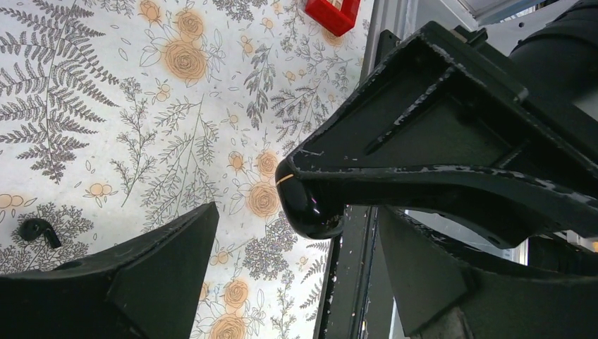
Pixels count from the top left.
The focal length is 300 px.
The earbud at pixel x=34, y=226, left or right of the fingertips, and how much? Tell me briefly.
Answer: 0.207 m left.
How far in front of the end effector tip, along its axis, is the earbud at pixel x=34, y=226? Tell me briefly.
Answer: Around 0.037 m to go.
